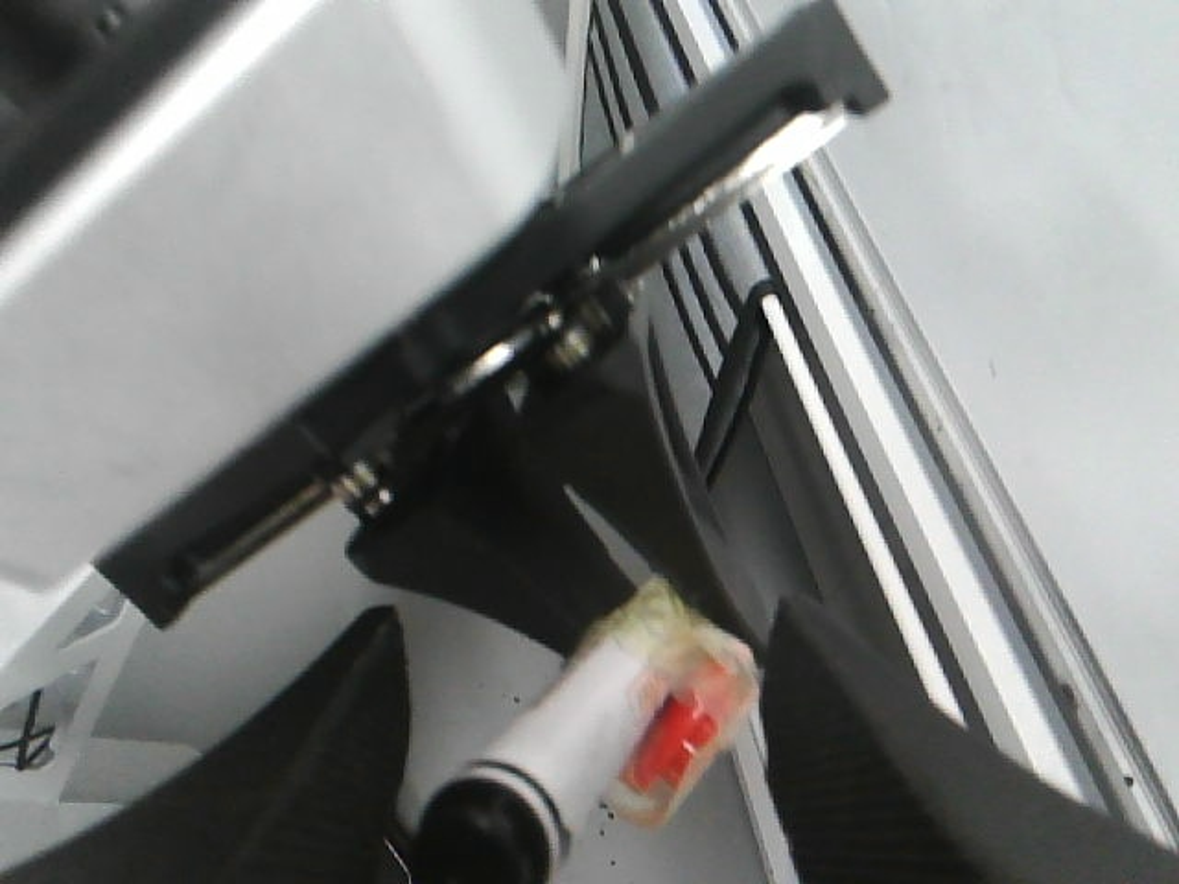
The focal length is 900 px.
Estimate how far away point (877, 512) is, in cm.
43.6
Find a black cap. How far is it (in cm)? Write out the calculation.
Position in the image: (481, 837)
Edges: (419, 831), (544, 831)
Size in pixels = 544 - 419 = 125 px
Real size ~ 1.4 cm
Distance = focal length * real size / size in pixels = 900 * 1.4 / 125 = 10.1 cm
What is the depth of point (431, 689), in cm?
109.1
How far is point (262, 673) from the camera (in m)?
1.08
